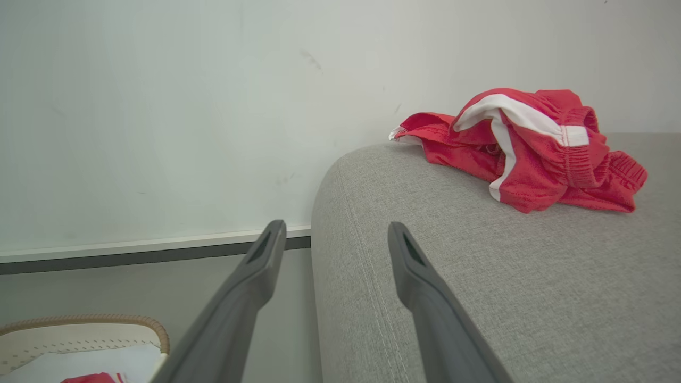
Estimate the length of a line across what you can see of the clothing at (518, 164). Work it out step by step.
Actual size ≈ 10.2 cm
Edges: (518, 91), (518, 209)
Apparent size = 209 - 91 = 118 px
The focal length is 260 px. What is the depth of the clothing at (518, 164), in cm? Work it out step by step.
Depth = focal length * actual size / apparent size = 260 * 10.2 / 118 = 22.5 cm
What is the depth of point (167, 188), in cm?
52.4
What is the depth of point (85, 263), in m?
0.594
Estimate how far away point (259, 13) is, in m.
0.376
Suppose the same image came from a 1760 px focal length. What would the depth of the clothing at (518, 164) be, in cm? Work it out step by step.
Depth = focal length * actual size / apparent size = 1760 * 10.2 / 118 = 152.1 cm
